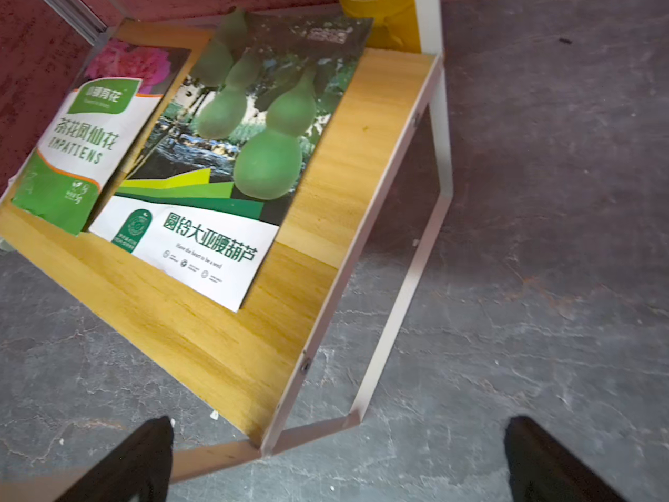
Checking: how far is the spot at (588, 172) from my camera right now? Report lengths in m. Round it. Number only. 0.30
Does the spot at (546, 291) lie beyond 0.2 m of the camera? yes
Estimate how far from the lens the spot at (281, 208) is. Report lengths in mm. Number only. 190
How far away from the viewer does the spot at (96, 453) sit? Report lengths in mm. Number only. 366
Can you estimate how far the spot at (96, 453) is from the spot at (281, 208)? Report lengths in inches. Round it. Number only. 14
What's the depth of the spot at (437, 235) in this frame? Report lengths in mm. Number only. 322
